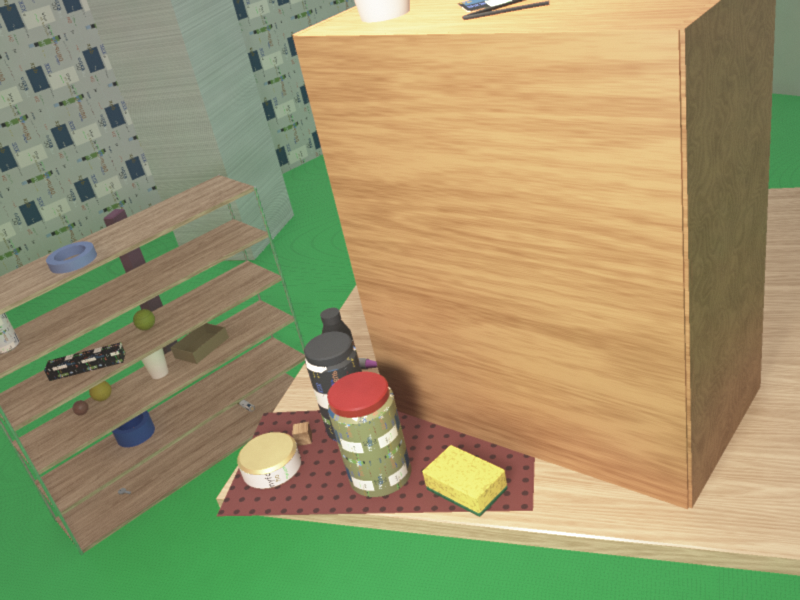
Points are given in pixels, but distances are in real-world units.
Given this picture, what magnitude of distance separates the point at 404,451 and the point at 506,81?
49.9cm

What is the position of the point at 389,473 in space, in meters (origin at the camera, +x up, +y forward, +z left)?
(-0.223, 1.053, 0.014)

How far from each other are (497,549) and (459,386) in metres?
0.914

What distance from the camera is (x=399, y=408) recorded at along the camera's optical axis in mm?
1215

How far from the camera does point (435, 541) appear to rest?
76.18 inches

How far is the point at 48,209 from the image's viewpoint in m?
3.500

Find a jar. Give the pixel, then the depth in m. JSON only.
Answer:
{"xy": [369, 434], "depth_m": 1.014}

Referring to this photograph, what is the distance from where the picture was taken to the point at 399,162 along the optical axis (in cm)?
95.2

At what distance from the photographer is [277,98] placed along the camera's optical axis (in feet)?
13.422

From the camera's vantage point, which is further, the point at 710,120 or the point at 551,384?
the point at 551,384

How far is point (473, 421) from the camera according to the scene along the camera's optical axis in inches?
44.16

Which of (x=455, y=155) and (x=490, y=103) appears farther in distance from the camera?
(x=455, y=155)

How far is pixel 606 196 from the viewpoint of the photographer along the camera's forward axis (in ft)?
2.638

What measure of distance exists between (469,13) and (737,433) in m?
0.623

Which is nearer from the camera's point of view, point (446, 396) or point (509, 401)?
point (509, 401)

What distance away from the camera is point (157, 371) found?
2.223 metres

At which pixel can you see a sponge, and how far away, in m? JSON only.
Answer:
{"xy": [465, 480], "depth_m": 1.022}

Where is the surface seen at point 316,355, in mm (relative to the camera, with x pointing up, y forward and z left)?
(-75, 1112, 113)

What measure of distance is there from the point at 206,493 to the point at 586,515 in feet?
4.881
